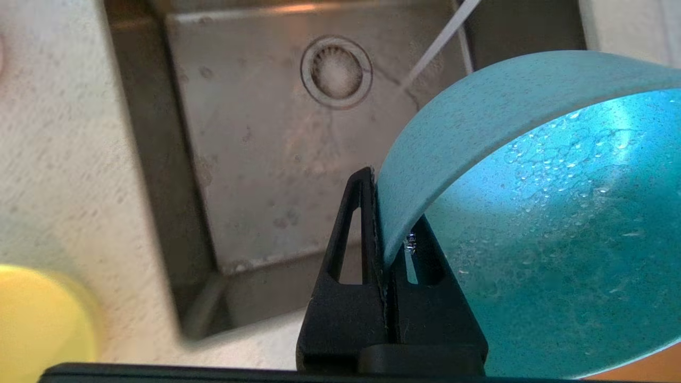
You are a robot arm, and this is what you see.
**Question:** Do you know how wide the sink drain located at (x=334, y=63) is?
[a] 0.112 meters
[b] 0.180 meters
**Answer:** [a]

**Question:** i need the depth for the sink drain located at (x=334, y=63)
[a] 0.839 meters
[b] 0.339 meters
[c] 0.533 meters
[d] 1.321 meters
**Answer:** [c]

